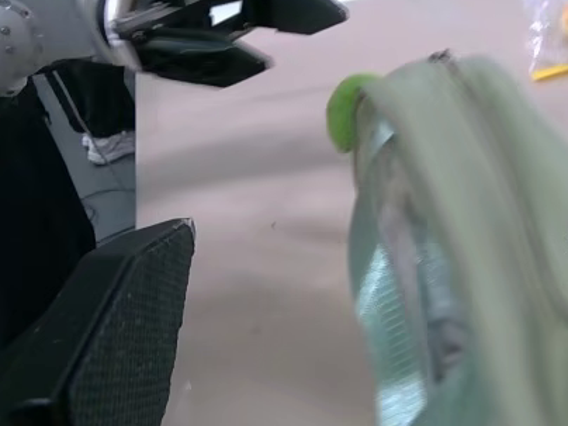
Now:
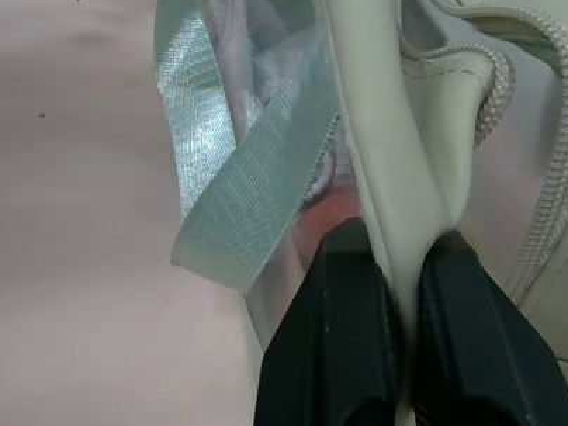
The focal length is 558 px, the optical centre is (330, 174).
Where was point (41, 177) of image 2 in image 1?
[262, 381]
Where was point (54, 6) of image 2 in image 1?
[258, 231]
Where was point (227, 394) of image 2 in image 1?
out of view
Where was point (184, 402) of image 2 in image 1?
out of view
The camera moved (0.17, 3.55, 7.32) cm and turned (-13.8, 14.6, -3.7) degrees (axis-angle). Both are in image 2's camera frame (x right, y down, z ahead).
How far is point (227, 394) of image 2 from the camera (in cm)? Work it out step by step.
In image 1: out of view, so can't triangulate
Estimated depth ≈ 19.6 cm
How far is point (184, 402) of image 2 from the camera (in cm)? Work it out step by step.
In image 1: out of view, so can't triangulate
Estimated depth ≈ 19.3 cm
